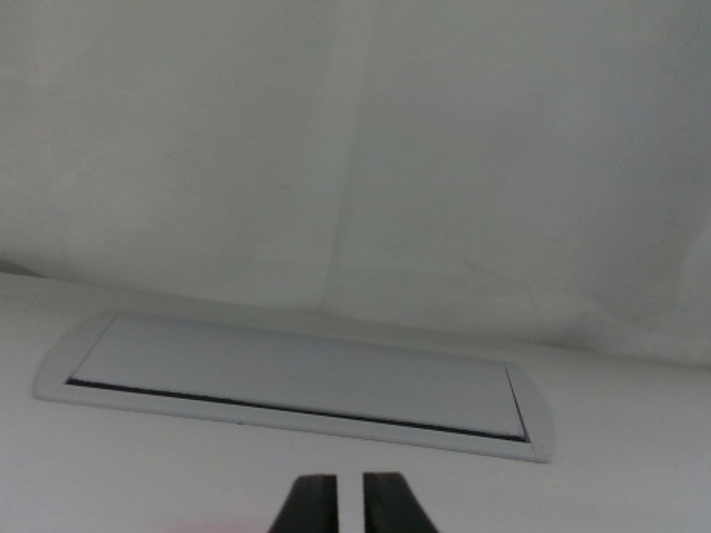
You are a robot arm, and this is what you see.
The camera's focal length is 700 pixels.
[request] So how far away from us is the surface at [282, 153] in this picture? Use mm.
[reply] around 516 millimeters
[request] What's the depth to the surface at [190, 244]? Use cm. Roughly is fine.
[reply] around 56 centimeters
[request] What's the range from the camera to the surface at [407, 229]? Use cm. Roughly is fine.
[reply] around 54 centimeters
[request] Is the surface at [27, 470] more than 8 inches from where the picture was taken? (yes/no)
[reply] yes
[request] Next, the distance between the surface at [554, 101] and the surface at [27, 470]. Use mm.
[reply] around 397 millimeters
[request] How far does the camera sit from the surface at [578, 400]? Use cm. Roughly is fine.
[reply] around 49 centimeters
